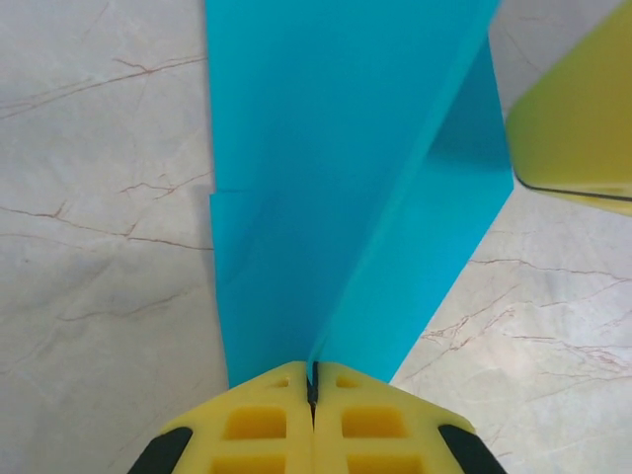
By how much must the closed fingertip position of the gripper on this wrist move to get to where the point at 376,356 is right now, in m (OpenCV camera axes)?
(0.017, -0.003, 0.011)

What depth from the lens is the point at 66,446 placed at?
3.10 inches

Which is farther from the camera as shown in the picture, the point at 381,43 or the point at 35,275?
the point at 381,43

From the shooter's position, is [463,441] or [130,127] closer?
[463,441]

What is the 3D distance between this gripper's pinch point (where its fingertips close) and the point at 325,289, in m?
0.023

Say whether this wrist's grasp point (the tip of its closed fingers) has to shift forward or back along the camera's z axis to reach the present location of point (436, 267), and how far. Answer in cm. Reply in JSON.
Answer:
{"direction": "forward", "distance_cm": 2.1}

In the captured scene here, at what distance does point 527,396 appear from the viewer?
12.0cm

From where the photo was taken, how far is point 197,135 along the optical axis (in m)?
0.094

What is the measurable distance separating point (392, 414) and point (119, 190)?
7.4cm

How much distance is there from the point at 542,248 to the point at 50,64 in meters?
0.148

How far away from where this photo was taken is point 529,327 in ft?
0.403

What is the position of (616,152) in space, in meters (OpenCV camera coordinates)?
(0.043, -0.012, 0.054)

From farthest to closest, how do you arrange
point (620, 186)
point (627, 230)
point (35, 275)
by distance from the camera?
point (627, 230) → point (35, 275) → point (620, 186)

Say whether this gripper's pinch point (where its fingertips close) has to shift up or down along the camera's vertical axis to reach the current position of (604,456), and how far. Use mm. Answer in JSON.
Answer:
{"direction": "down", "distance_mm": 37}

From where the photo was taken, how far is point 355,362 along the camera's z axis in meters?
0.102

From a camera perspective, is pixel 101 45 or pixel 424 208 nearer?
pixel 101 45

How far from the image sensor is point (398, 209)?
0.111 meters

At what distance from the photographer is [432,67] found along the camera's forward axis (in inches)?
4.70

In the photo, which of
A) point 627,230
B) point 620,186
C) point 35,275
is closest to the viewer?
point 620,186

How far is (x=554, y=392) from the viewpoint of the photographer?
0.123 metres

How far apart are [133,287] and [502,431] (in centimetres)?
11.1

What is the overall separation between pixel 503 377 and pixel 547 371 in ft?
0.061

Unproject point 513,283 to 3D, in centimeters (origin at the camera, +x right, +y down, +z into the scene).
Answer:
(6.4, 1.4, 12.2)

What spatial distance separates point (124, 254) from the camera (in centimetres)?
8.6

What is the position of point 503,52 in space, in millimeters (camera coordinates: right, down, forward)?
(66, -64, 132)

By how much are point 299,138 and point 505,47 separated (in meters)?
0.086

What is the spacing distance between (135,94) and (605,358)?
16.7 centimetres
